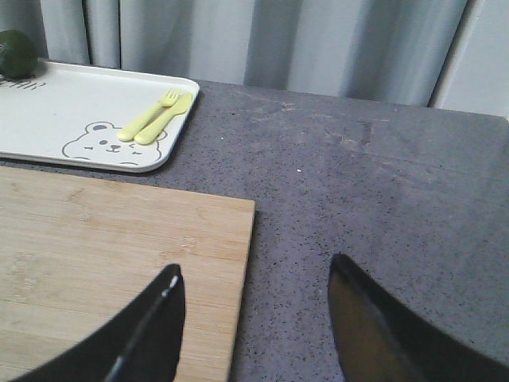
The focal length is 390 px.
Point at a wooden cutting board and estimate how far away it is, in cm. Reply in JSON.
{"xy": [85, 242], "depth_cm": 33.5}
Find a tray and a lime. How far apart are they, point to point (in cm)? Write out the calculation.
Tray: at (62, 115), depth: about 53.1 cm
Lime: at (18, 52), depth: about 58.1 cm
Difference in the image plane: about 13.4 cm
Depth difference = 58.1 - 53.1 = 5.0 cm
Straight-line distance = sqrt(difference in the image plane^2 + depth difference^2) = sqrt(13.4^2 + 5.0^2) = 14.3 cm
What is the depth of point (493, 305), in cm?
34.1
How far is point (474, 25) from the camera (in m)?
0.592
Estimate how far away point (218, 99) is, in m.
0.630
